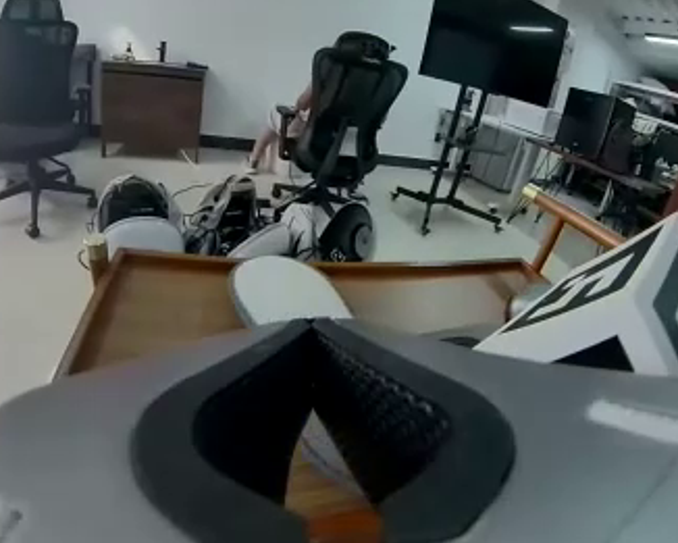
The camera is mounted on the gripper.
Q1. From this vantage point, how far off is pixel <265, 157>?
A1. Close to 2.256 m.

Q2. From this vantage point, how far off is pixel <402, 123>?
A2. Close to 2.864 m.

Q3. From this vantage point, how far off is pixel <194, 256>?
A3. Close to 0.366 m.

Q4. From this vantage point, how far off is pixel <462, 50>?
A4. Close to 1.543 m.

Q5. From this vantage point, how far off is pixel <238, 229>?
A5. Close to 1.260 m.

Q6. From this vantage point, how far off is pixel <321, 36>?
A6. Close to 2.106 m.

